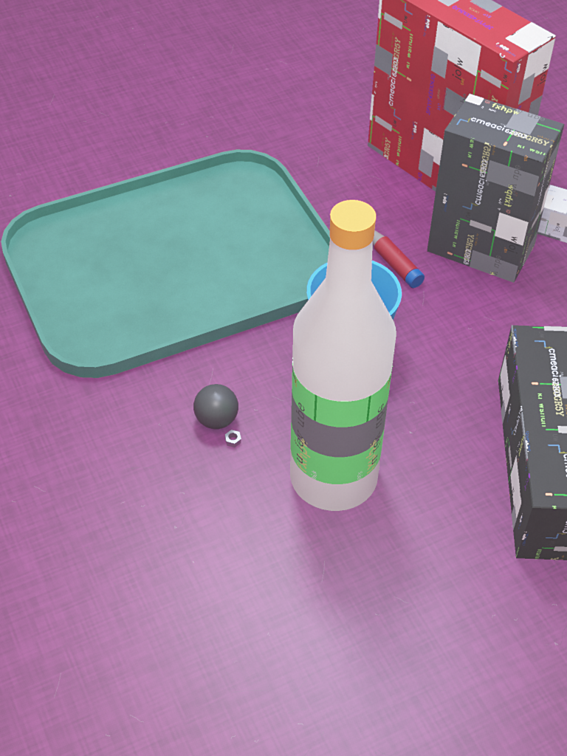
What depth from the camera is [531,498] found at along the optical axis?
88.8cm

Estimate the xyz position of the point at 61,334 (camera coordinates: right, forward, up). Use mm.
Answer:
(-209, 1088, 41)

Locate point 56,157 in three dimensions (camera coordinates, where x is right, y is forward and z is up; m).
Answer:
(-0.247, 1.252, 0.240)

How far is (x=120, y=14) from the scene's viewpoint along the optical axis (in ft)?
4.666

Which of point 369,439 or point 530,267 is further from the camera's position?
point 530,267

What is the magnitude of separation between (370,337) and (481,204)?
0.325m

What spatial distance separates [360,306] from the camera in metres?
0.804

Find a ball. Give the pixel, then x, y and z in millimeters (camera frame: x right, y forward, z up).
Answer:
(215,406), at (-58, 994, -25)

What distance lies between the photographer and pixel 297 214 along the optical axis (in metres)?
1.194

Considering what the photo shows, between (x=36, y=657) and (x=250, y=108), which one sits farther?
(x=250, y=108)

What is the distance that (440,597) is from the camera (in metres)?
0.919

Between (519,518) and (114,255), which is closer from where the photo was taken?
(519,518)

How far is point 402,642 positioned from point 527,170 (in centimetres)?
43.4

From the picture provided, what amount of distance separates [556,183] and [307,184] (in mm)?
266

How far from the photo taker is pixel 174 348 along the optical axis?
1.070 meters

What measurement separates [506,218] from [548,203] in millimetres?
95

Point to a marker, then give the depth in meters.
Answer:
[398,260], 1.133 meters

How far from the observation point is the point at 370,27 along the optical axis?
140.9cm

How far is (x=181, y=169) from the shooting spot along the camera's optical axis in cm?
122.3
